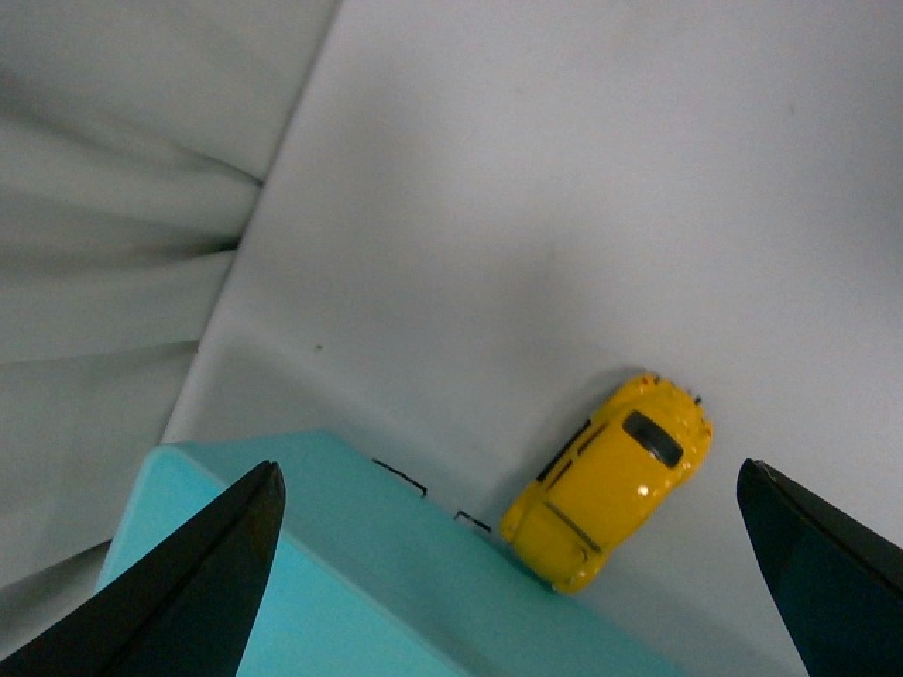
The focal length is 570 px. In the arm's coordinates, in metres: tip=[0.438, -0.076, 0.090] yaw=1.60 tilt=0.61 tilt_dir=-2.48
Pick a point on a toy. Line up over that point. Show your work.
Toy: at (610, 481)
Spot straight below the gripper: (608, 380)
Offset right in the picture ≈ 0.006 m
Offset up in the picture ≈ -0.036 m
Picture right, in the arm's axes = (cos(yaw), sin(yaw)) = (cos(1.60), sin(1.60)) = (-0.029, 1.000)
Picture up, in the arm's axes = (-sin(yaw), cos(yaw)) = (-1.000, -0.029)
Move = offset right * picture right + offset up * picture up = 0.006 * (-0.029, 1.000) + (-0.036) * (-1.000, -0.029) = (0.036, 0.007) m
Target = tip + move = (0.438, -0.076) + (0.036, 0.007) = (0.474, -0.069) m
Length of the move = sqrt(0.036^2 + 0.007^2) = 0.037 m
Already lined up (within 0.02 m)? 0.037 >= 0.02, so no
